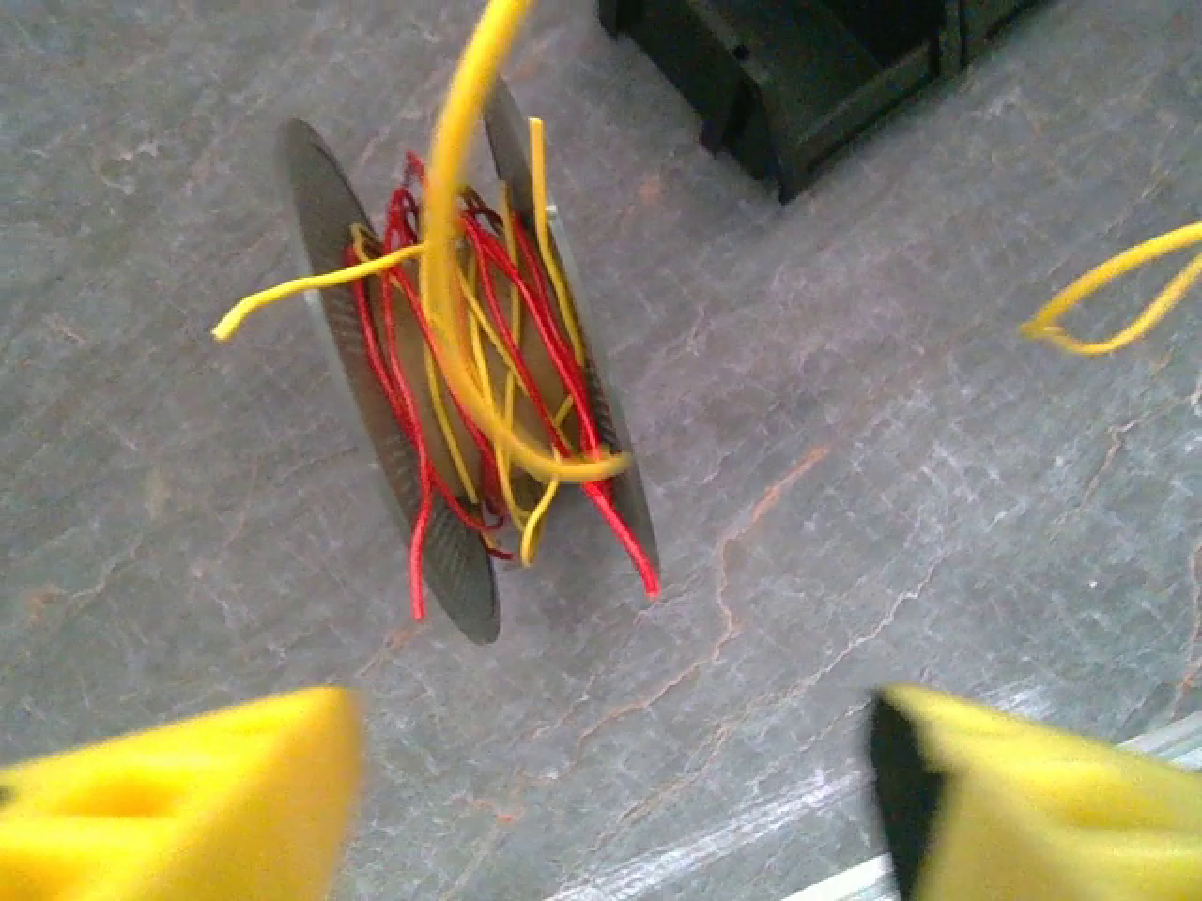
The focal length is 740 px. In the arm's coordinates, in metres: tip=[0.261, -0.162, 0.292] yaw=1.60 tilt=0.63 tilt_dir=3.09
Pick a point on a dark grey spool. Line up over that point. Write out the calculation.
Dark grey spool: at (376, 398)
Going straight down, the gripper lands at: (575, 619)
Offset right in the picture: about -0.057 m
Offset up in the picture: about 0.070 m
Picture right, in the arm's axes = (cos(yaw), sin(yaw)) = (cos(1.60), sin(1.60)) = (-0.029, 1.000)
Picture up, in the arm's axes = (-sin(yaw), cos(yaw)) = (-1.000, -0.029)
Move = offset right * picture right + offset up * picture up = -0.057 * (-0.029, 1.000) + 0.070 * (-1.000, -0.029) = (-0.068, -0.059) m
Goal = tip + move = (0.261, -0.162) + (-0.068, -0.059) = (0.193, -0.221) m
Length of the move = sqrt((-0.068)^2 + (-0.059)^2) = 0.090 m
Lined up to begin with (within 0.02 m)? 0.090 >= 0.02, so no
